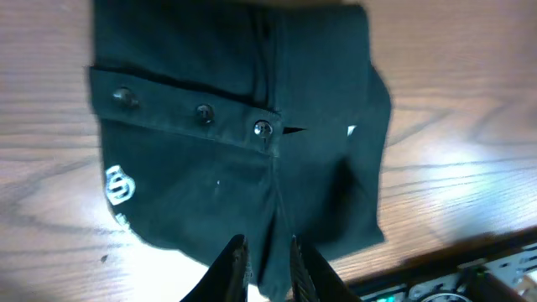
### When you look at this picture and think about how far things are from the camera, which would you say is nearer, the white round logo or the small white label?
white round logo

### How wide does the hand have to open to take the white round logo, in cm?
2.4

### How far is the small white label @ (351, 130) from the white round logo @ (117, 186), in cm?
20.4

